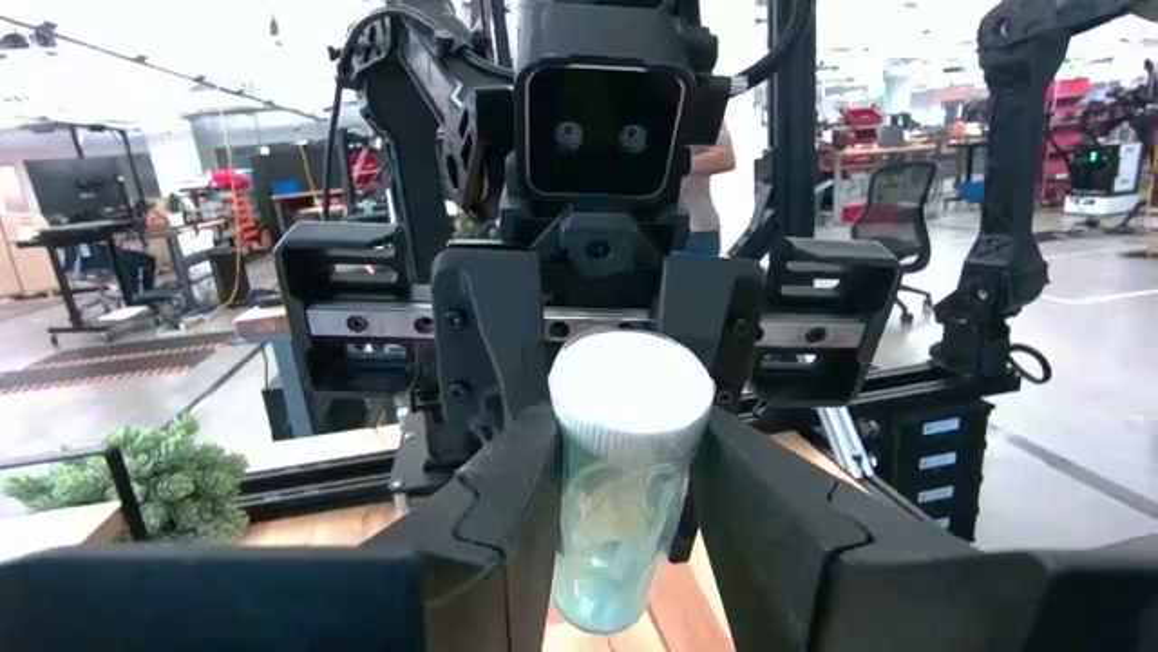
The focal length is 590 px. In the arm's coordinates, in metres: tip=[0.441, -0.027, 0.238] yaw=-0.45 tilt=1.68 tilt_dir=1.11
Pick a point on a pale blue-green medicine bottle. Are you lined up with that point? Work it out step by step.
Pale blue-green medicine bottle: pixel (634, 388)
Where the gripper would land if lowered straight down: (637, 433)
Offset right in the image ≈ -0.001 m
Offset up in the image ≈ -0.010 m (measured in the arm's xy plane; from this camera angle, the point appears above the landing spot)
Image right, in the arm's axes = (cos(yaw), sin(yaw)) = (cos(-0.45), sin(-0.45)) = (0.900, -0.435)
Image up, in the arm's axes = (-sin(yaw), cos(yaw)) = (0.435, 0.900)
Move = offset right × image right + offset up × image up = -0.001 × (0.900, -0.435) + (-0.010) × (0.435, 0.900) = (-0.005, -0.009) m
New position = tip + move = (0.441, -0.027) + (-0.005, -0.009) = (0.436, -0.036) m
Distance to move = √((-0.005)² + (-0.009)²) = 0.010 m
Lined up (within 0.02 m)? 0.010 < 0.02, so yes
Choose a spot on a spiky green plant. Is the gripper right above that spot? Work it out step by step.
Spiky green plant: pixel (187, 473)
Where the gripper would land if lowered straight down: (637, 433)
Offset right in the image ≈ -0.318 m
Offset up in the image ≈ 0.283 m (measured in the arm's xy plane; from this camera angle, the point appears below the landing spot)
Image right, in the arm's axes = (cos(yaw), sin(yaw)) = (cos(-0.45), sin(-0.45)) = (0.900, -0.435)
Image up, in the arm's axes = (-sin(yaw), cos(yaw)) = (0.435, 0.900)
Move = offset right × image right + offset up × image up = -0.318 × (0.900, -0.435) + 0.283 × (0.435, 0.900) = (-0.163, 0.393) m
New position = tip + move = (0.441, -0.027) + (-0.163, 0.393) = (0.278, 0.366) m
Distance to move = √((-0.163)² + 0.393²) = 0.425 m
Lined up (within 0.02 m)? 0.425 ≥ 0.02, so no
